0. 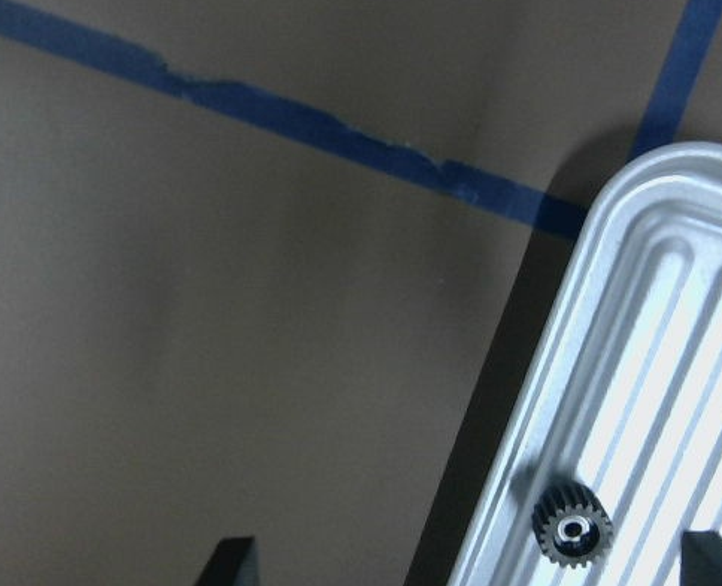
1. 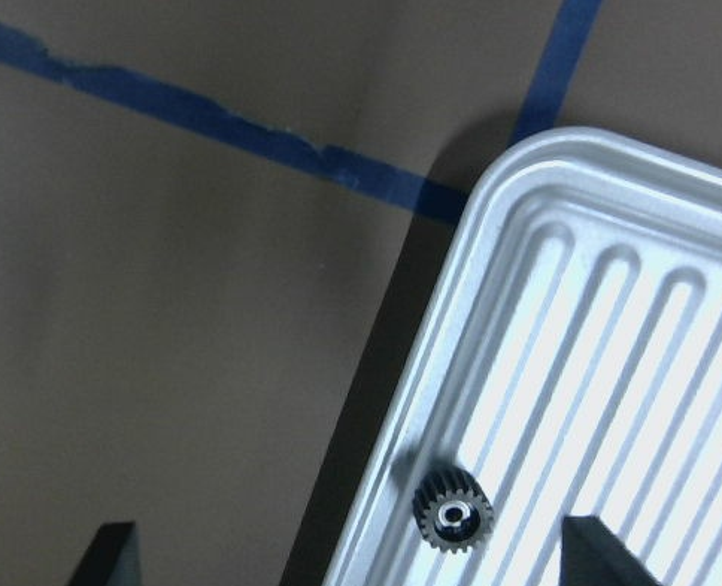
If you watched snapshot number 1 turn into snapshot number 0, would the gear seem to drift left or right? Right
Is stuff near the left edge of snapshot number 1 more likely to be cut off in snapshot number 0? No
